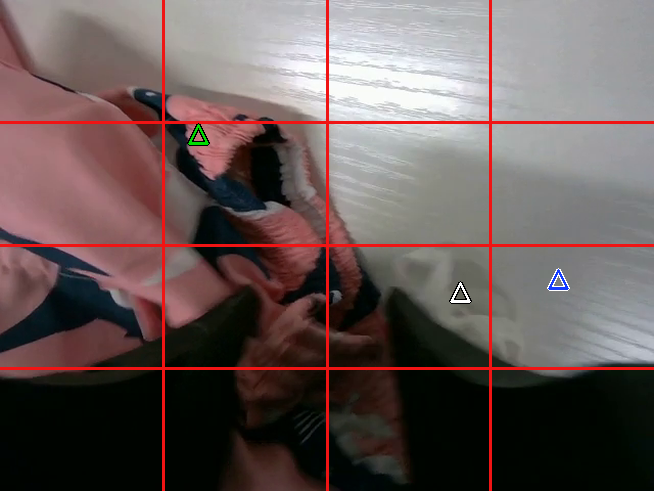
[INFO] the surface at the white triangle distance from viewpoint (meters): 0.144
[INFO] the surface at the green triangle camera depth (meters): 0.123
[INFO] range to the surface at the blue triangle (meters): 0.129
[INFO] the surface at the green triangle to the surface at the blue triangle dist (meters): 0.123
